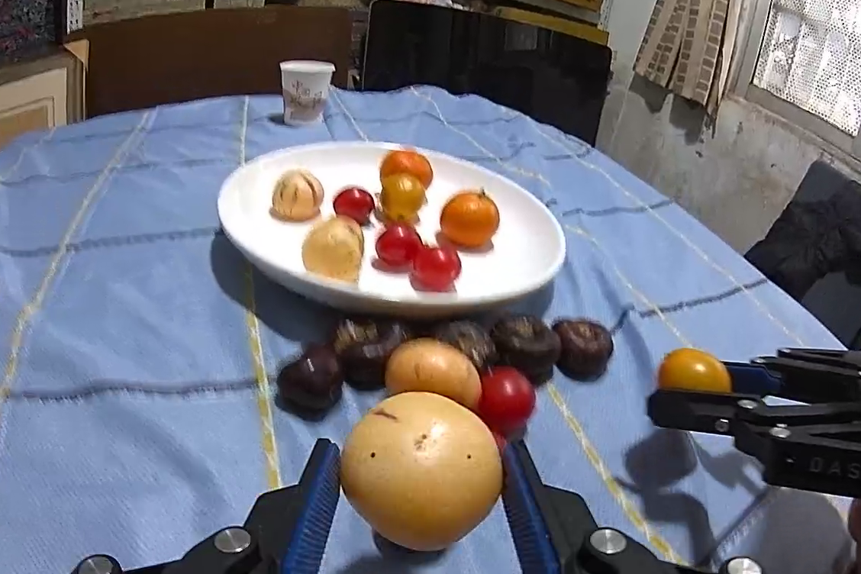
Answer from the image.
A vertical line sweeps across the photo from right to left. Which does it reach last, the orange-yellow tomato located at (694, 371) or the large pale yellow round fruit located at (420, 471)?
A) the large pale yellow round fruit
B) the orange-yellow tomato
A) the large pale yellow round fruit
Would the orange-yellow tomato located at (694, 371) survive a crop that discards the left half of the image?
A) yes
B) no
A) yes
